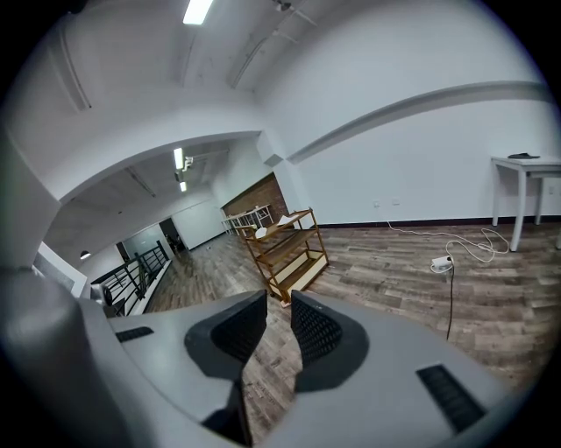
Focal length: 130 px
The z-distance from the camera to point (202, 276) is 98.8 inches.
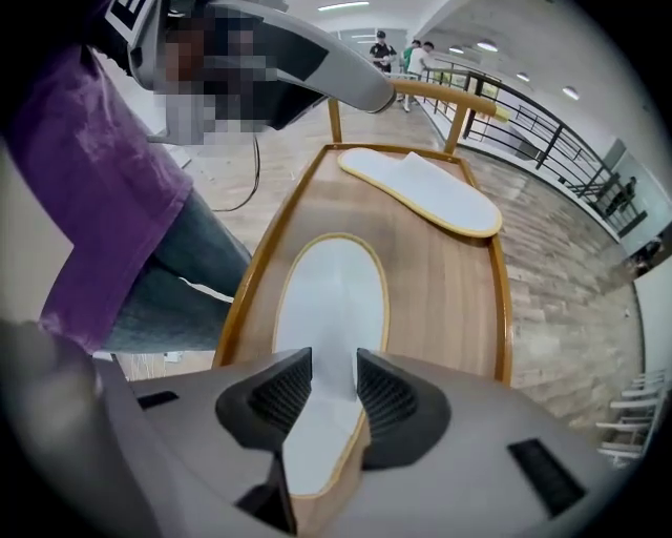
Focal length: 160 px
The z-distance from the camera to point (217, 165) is 72.5 inches.
